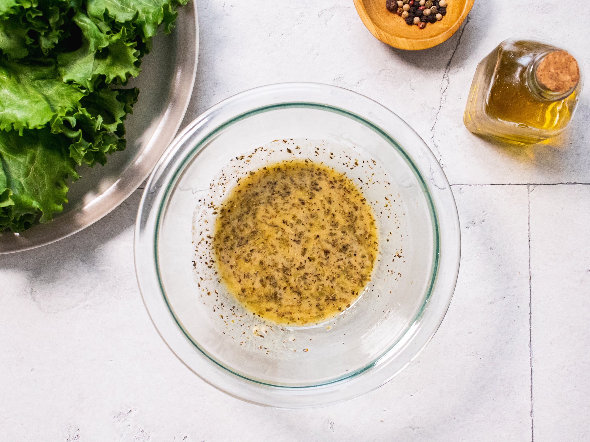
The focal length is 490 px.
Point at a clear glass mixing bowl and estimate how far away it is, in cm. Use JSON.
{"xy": [394, 274], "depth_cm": 35.2}
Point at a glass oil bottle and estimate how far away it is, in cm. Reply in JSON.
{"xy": [523, 92], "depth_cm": 32.1}
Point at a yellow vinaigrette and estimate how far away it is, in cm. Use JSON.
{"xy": [295, 243], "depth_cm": 35.9}
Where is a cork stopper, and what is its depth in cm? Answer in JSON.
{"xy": [558, 72], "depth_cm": 30.6}
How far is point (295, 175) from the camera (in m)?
0.36
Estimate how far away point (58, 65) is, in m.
0.32
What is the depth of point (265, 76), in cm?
36.8
